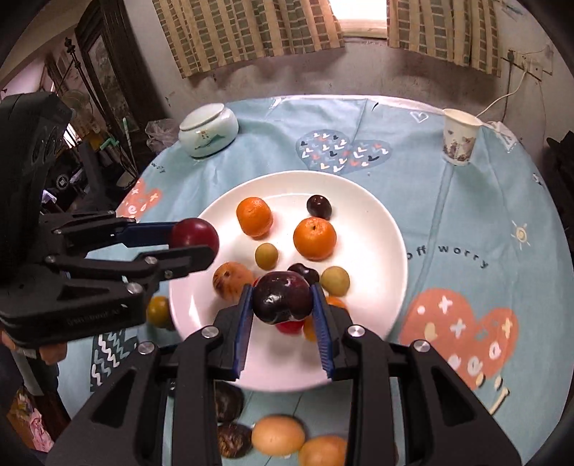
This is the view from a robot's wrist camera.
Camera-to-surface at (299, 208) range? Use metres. 0.280 m
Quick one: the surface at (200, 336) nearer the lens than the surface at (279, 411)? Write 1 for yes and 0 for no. 1
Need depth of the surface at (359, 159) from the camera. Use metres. 0.328 m
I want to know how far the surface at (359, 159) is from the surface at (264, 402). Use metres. 0.351 m
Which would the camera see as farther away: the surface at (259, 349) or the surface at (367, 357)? the surface at (259, 349)
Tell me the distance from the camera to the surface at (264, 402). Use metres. 0.163 m
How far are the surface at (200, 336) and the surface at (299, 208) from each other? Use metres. 0.224 m
